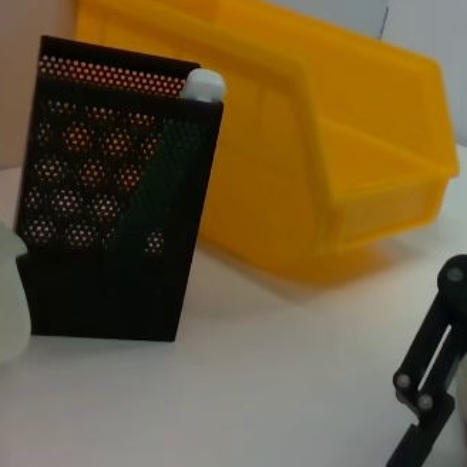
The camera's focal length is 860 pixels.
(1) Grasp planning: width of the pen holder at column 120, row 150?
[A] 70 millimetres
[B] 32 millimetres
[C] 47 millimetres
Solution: [A]
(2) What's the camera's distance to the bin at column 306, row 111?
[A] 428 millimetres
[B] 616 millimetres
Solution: [A]
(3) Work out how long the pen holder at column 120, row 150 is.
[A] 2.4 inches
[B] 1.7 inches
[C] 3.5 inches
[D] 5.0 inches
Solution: [D]
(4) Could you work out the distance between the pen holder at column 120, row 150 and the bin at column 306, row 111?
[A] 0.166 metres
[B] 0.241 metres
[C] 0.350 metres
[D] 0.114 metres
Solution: [D]
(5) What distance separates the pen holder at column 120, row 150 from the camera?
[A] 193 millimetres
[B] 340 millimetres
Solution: [B]
